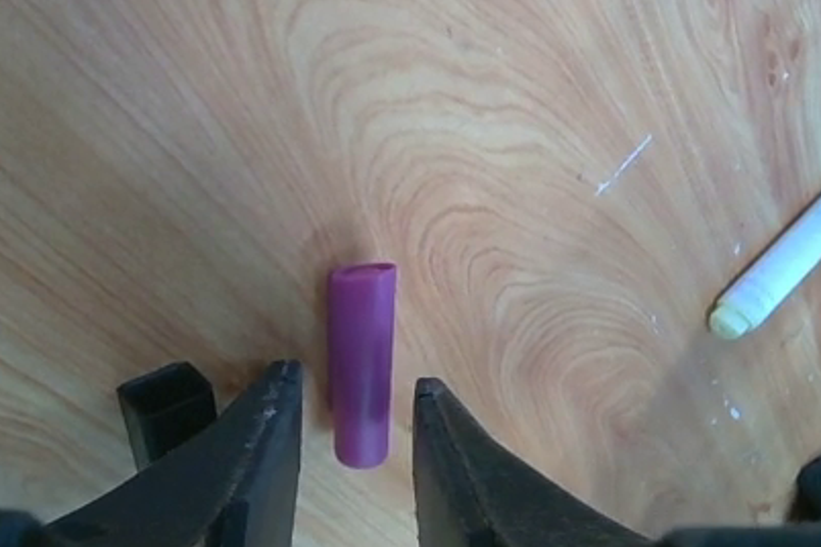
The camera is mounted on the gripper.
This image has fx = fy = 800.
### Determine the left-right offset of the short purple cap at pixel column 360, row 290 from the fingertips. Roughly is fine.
Right by 1 millimetre

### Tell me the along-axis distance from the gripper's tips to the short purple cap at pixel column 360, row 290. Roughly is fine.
Around 11 millimetres

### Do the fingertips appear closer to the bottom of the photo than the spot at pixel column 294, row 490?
No

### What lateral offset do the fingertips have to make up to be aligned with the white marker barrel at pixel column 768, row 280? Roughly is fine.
Right by 124 millimetres

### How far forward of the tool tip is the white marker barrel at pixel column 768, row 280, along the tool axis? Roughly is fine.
Around 79 millimetres

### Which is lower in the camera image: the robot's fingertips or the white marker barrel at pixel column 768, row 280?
The robot's fingertips

